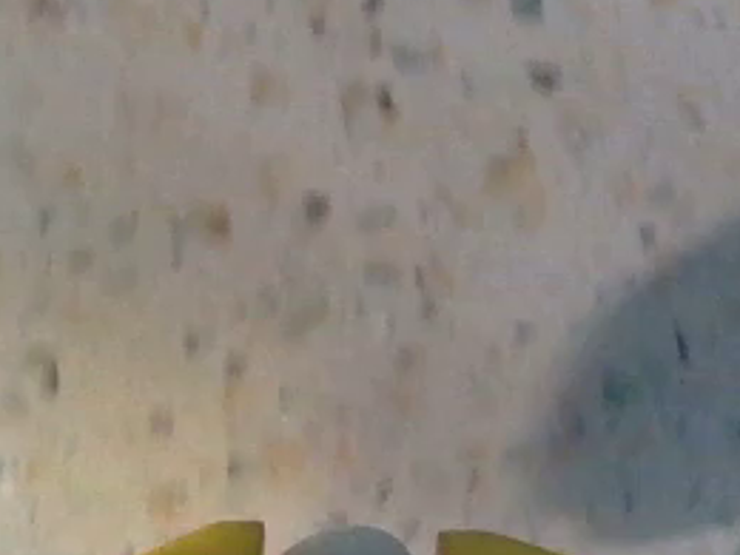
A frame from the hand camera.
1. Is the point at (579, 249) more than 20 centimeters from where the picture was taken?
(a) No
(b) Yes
a
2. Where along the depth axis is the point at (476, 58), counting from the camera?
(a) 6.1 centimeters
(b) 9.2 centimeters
b
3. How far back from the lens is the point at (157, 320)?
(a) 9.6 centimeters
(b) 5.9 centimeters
a
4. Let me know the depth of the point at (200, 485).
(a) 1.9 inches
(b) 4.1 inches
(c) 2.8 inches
b
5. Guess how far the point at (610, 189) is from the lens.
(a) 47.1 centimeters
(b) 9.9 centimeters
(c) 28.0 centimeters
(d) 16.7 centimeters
b
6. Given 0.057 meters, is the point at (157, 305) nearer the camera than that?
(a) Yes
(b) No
b
